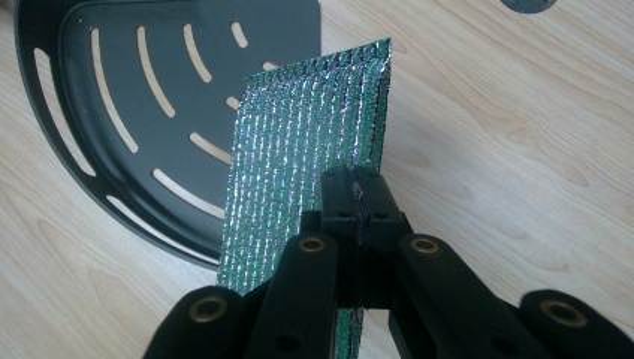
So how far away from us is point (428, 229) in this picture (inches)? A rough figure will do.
Approximately 9 in.
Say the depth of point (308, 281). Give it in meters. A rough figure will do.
Approximately 0.06 m.
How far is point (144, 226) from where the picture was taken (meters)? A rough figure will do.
It's about 0.24 m away.
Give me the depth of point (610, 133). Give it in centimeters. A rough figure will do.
Estimated at 23 cm.
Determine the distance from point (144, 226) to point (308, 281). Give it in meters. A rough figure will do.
0.21 m
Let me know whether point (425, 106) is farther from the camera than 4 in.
yes
